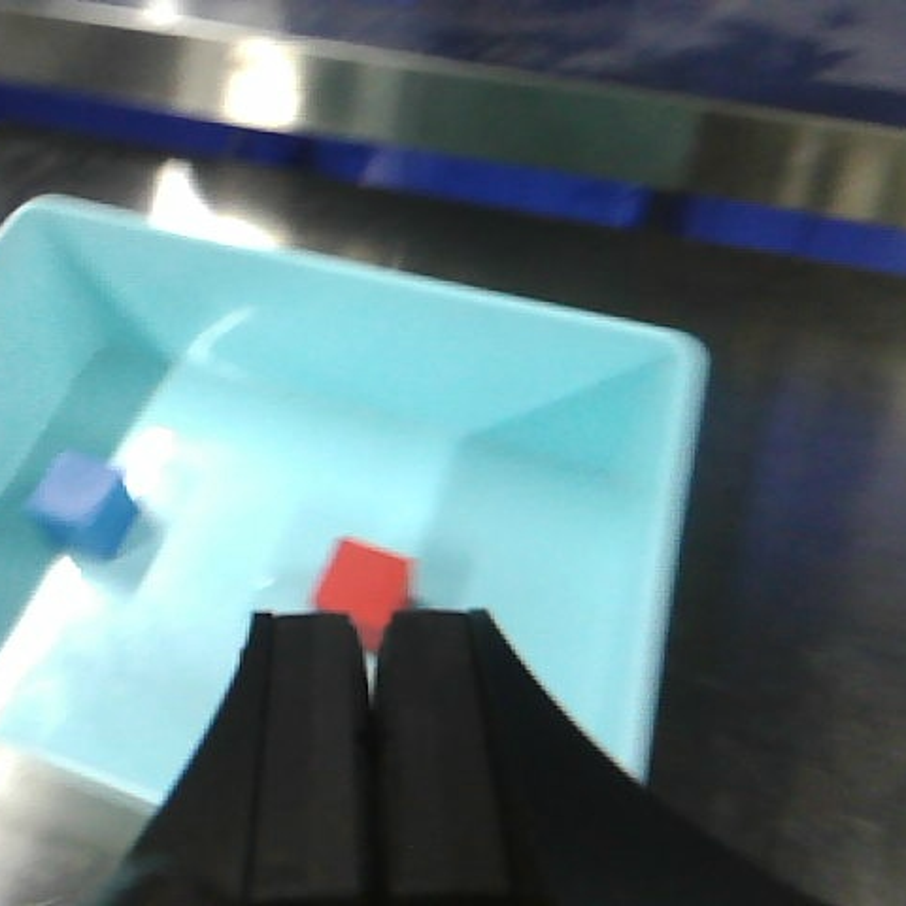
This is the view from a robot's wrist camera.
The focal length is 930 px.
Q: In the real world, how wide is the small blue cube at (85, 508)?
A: 1.9 in.
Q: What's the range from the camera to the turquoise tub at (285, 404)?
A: 20.0 in.
